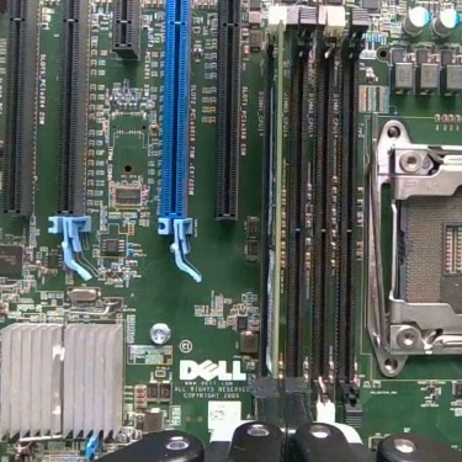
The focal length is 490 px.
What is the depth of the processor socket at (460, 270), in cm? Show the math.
Physical size: about 8.4 cm
Edges: (460, 146), (461, 353)
Apparent size = sqrt((461 - 460)^2 + (353 - 146)^2) = 207 px
Distance from the camera = focal length * physical size / apparent size = 490 * 8.4 / 207 = 19.9 cm
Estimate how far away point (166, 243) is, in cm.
19.7
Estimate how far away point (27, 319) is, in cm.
19.5
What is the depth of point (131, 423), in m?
0.195
